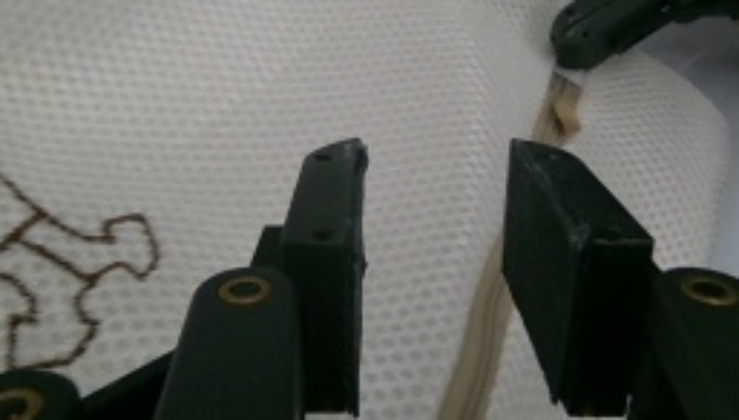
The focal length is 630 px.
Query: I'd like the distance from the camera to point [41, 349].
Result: That's 14.6 cm.
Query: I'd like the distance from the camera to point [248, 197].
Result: That's 17.9 cm.
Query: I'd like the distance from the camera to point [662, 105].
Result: That's 24.0 cm.
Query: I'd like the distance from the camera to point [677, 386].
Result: That's 6.7 cm.
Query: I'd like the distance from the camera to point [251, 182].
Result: That's 18.2 cm.
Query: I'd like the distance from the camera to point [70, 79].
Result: That's 17.6 cm.
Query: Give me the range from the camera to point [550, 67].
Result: Approximately 24.0 cm.
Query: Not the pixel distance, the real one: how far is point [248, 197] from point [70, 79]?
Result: It comes to 6.1 cm.
